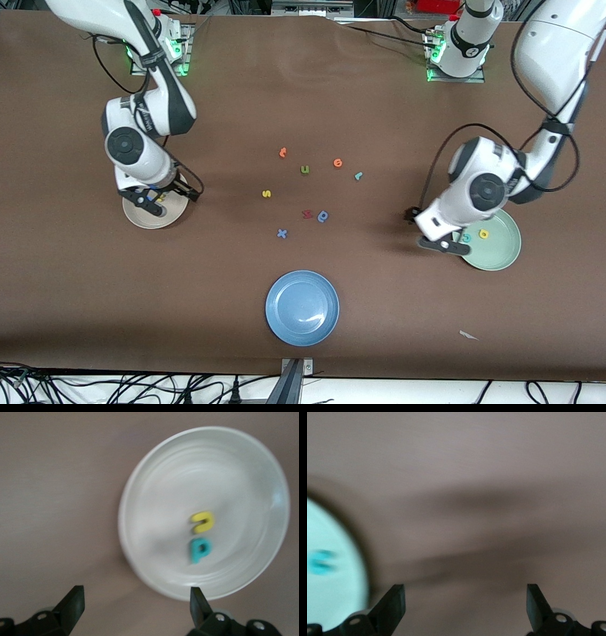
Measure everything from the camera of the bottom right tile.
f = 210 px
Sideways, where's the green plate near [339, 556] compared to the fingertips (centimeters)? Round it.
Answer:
13 cm left
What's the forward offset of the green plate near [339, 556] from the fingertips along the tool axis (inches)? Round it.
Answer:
Roughly 2 in
